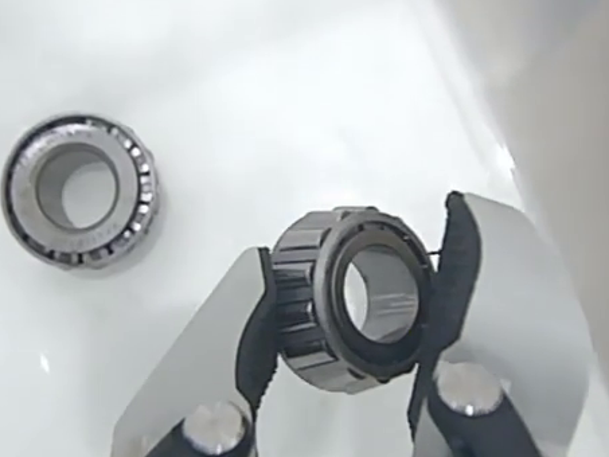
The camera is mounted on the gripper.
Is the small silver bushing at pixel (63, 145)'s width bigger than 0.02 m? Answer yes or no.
Yes.
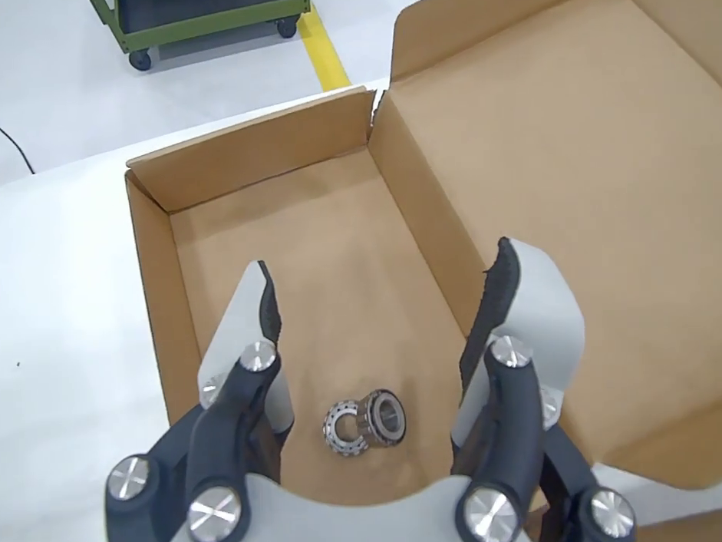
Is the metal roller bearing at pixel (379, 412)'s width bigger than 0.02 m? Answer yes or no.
Yes.
